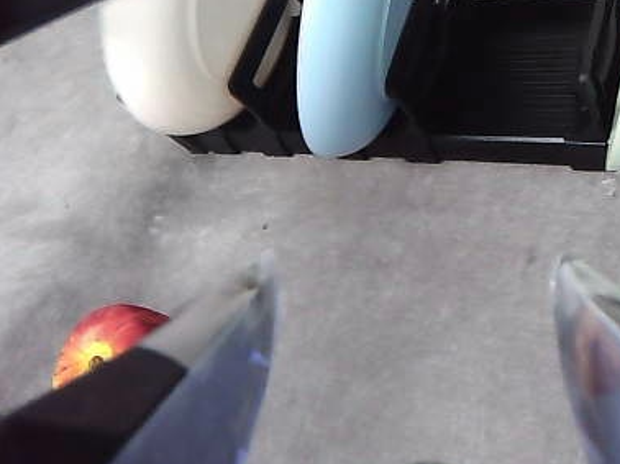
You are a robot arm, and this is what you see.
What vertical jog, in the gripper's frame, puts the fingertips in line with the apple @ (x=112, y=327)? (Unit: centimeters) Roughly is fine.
17 cm down
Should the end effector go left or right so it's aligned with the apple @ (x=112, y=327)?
Left
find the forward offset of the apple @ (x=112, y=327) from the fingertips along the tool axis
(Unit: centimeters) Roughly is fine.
About 23 cm
